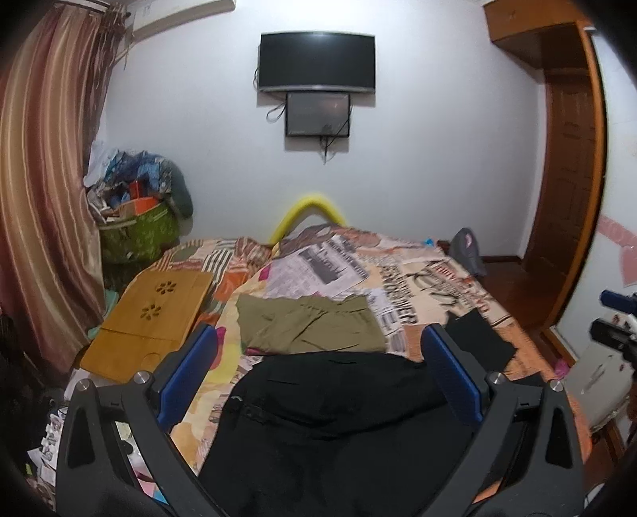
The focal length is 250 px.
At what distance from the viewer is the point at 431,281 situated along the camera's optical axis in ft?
2.23

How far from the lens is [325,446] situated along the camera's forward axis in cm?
26.9

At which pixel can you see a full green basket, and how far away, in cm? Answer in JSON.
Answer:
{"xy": [139, 235], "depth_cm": 117.8}

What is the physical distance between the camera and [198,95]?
1.23 m

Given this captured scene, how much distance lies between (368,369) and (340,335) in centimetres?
11.9

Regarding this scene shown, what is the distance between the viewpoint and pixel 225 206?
1591mm

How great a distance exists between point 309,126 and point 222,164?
2.064 ft

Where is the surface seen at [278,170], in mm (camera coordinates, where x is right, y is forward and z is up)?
(-262, 1517, 564)

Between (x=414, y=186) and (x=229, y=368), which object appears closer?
(x=229, y=368)

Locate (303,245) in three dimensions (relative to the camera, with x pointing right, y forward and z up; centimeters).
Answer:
(-5.6, 86.7, 4.0)

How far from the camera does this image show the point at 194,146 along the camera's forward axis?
1.38 meters

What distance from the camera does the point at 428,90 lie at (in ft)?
4.20

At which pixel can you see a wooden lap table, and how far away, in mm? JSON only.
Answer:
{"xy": [151, 313], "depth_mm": 606}

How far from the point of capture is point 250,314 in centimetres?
54.0

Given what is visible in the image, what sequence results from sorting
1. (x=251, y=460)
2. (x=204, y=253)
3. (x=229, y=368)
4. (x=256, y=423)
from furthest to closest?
1. (x=204, y=253)
2. (x=229, y=368)
3. (x=256, y=423)
4. (x=251, y=460)

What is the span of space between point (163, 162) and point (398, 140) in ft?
5.10

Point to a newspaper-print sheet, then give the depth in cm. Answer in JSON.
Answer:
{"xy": [398, 274], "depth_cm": 74.8}

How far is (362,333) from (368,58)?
1563 mm

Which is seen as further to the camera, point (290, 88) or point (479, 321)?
point (290, 88)

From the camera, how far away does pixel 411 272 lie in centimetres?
74.4
